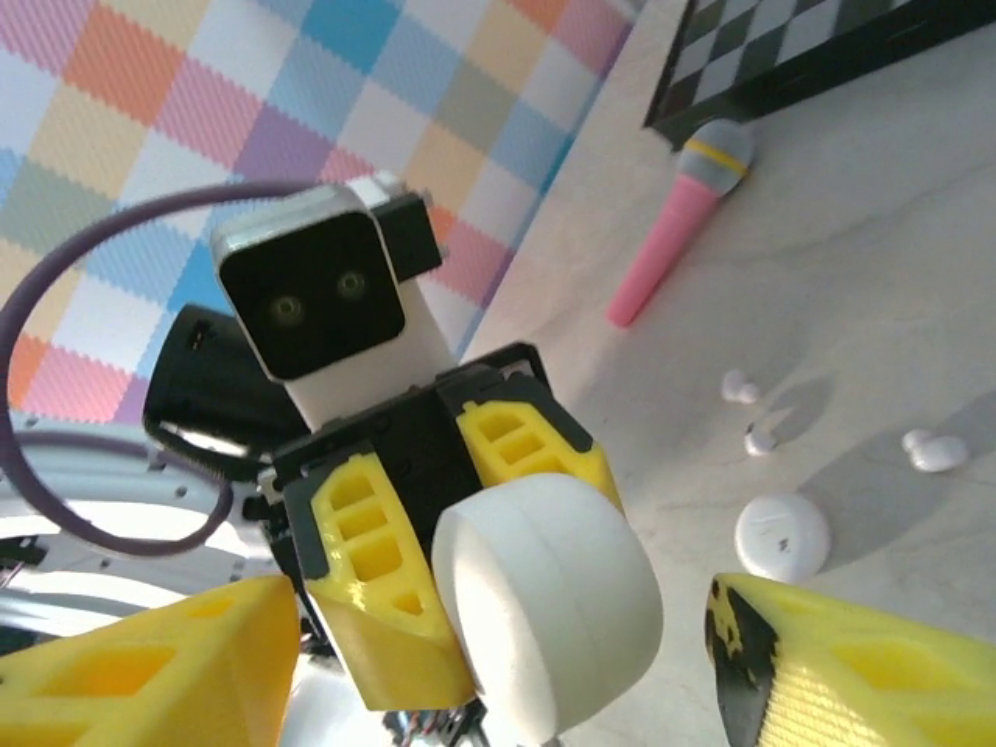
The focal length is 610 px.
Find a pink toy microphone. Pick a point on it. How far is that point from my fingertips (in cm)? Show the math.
Where the fingertips would meet: pixel (500, 606), depth ≈ 9.3 cm
Pink toy microphone: pixel (713, 162), depth ≈ 45.9 cm
Forward = object depth - fingertip depth = 45.9 - 9.3 = 36.6 cm
Right of the fingertips ≈ 16.7 cm
Down from the fingertips ≈ -19.6 cm
Straight-line distance = √(forward² + right² + down²) = √(36.6² + 16.7² + (-19.6)²) = 44.8 cm
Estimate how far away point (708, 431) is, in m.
0.410
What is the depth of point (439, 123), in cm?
76.8
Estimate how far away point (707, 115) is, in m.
0.510
